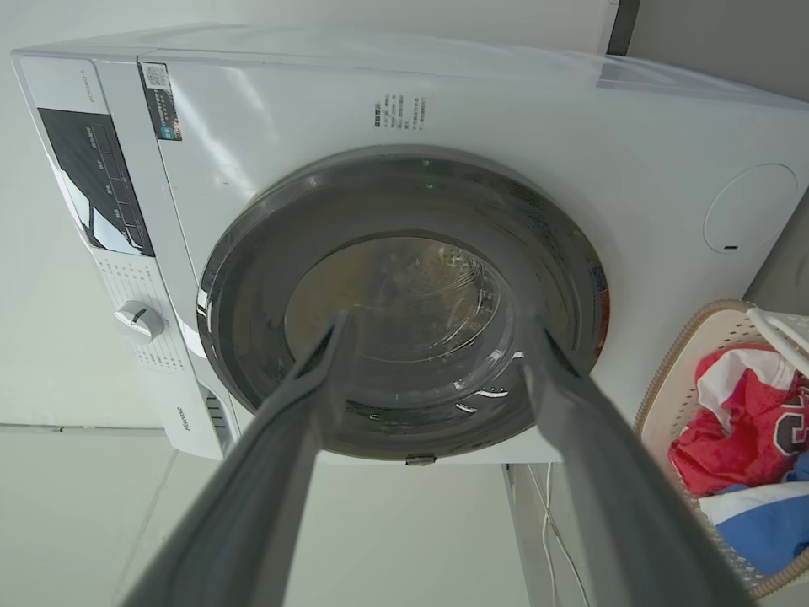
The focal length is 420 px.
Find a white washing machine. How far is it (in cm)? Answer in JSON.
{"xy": [455, 186], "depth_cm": 38.6}
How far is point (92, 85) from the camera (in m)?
0.360
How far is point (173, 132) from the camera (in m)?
0.384
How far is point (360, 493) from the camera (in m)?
1.381
